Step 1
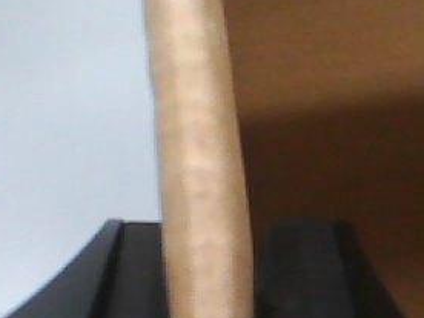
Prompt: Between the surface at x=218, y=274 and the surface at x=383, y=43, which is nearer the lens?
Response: Between the surface at x=383, y=43 and the surface at x=218, y=274, the lens is nearest to the surface at x=218, y=274.

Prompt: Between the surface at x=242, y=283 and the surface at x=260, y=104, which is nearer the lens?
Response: Comparing the surface at x=260, y=104 with the surface at x=242, y=283, the nearer to the camera is the surface at x=242, y=283.

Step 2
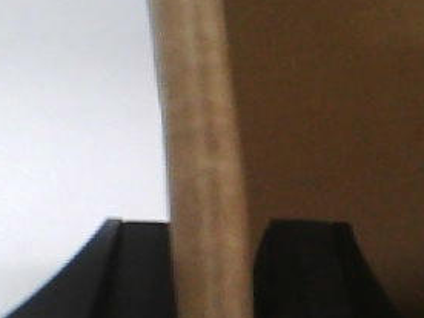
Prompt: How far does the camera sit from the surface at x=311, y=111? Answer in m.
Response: The distance between the lens and the surface at x=311, y=111 is 0.326 meters.

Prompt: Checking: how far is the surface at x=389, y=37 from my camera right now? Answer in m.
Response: The estimated depth of the surface at x=389, y=37 from the camera is 0.335 meters.

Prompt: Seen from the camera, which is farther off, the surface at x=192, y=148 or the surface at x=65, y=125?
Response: Given the surface at x=192, y=148 and the surface at x=65, y=125, the farther one from the lens is the surface at x=65, y=125.

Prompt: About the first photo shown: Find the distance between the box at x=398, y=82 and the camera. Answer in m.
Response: The box at x=398, y=82 is at a depth of 0.333 meters.

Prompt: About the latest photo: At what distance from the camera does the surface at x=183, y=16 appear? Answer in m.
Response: The photo places the surface at x=183, y=16 at a depth of 0.090 meters.

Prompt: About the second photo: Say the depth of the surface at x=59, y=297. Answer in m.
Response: Along the camera's viewing axis, the surface at x=59, y=297 is 0.087 meters out.

